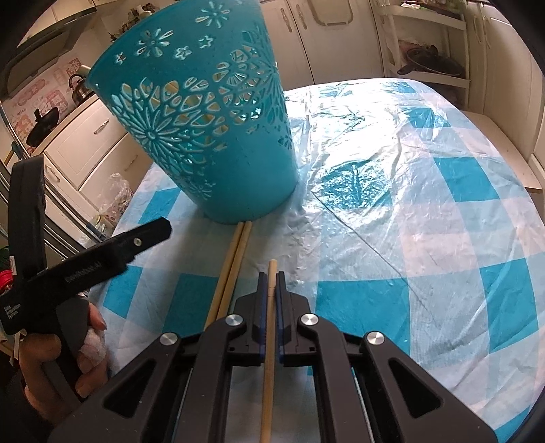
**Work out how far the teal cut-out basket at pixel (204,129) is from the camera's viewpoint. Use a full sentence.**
From the viewpoint of this photo, the teal cut-out basket at pixel (204,129) is 10.1 centimetres away.

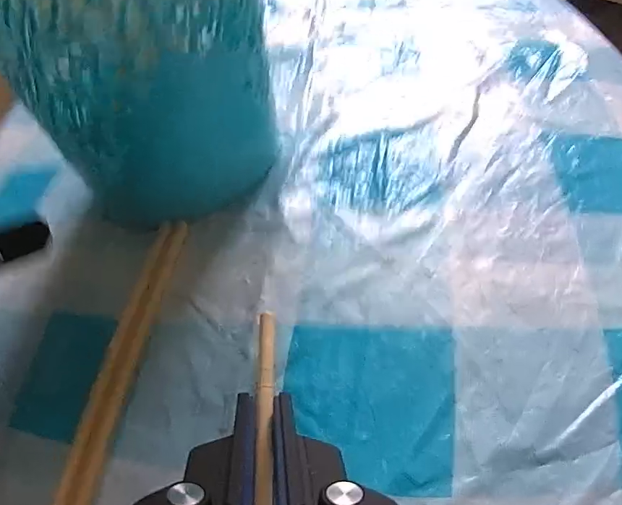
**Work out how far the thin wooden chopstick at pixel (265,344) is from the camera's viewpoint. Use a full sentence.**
From the viewpoint of this photo, the thin wooden chopstick at pixel (265,344) is 14.5 centimetres away.

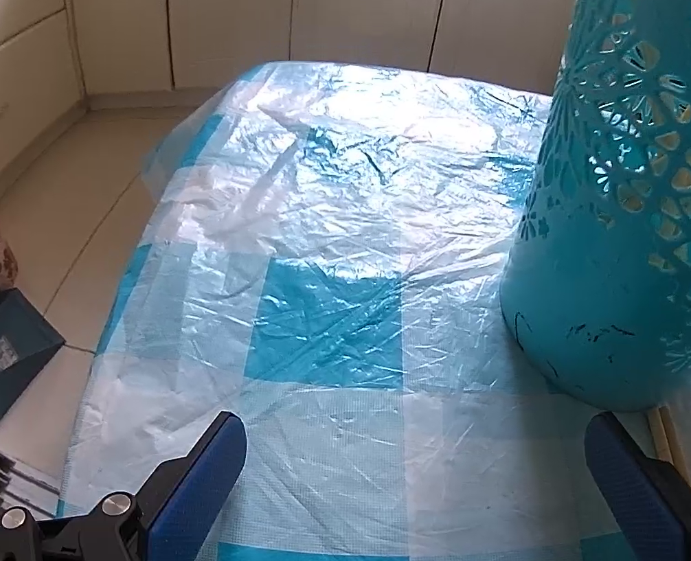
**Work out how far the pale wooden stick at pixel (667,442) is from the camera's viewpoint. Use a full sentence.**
From the viewpoint of this photo, the pale wooden stick at pixel (667,442) is 12.0 centimetres away.

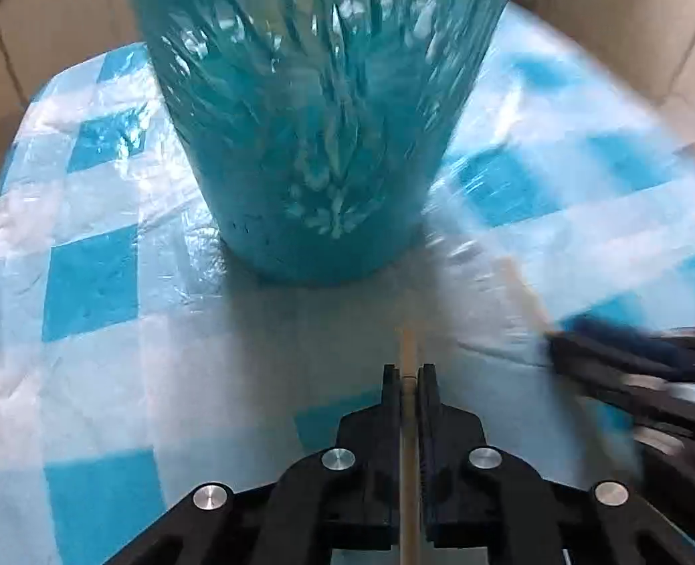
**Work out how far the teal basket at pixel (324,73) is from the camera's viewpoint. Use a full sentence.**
From the viewpoint of this photo, the teal basket at pixel (324,73) is 8.5 centimetres away.

